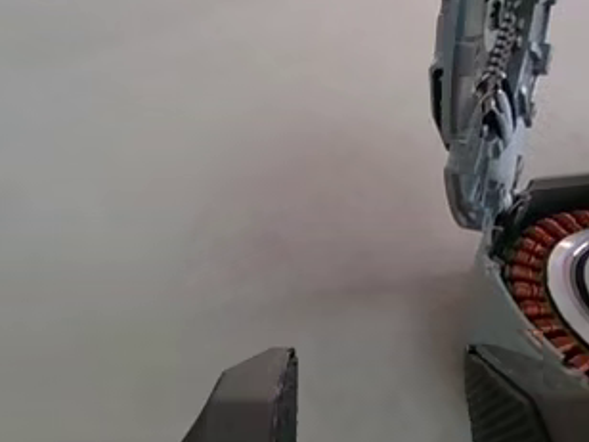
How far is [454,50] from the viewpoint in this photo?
0.148m

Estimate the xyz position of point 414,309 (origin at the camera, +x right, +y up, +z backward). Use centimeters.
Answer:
(3.1, -2.3, -19.5)

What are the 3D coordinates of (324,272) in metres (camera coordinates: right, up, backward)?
(0.008, -0.014, -0.201)

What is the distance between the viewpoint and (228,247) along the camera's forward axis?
204mm

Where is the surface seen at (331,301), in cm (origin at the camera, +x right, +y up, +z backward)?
(1.0, -2.1, -19.3)

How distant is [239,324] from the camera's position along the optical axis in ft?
0.593

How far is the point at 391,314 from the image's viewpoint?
0.192 meters

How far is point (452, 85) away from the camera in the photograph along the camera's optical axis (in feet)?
0.489

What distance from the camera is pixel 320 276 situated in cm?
20.0

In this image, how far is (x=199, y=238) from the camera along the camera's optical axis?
0.673 ft

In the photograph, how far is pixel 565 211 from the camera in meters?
0.209

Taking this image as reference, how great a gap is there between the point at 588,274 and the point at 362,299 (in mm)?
56

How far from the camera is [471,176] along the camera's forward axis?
0.165m
